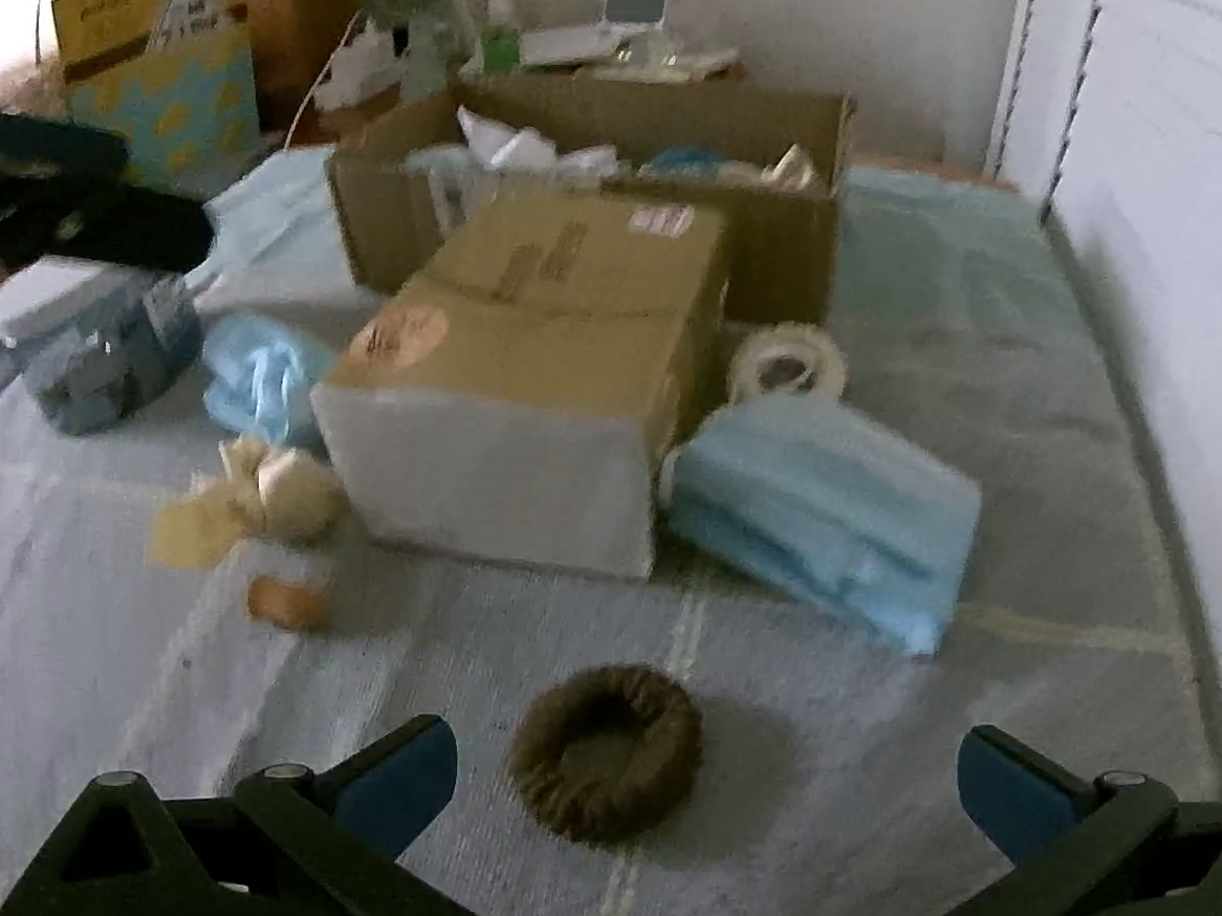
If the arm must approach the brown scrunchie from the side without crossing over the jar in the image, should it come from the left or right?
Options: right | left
right

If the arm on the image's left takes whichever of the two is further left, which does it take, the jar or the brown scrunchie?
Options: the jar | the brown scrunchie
the jar

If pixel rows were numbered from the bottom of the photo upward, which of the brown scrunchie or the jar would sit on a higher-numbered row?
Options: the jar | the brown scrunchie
the jar

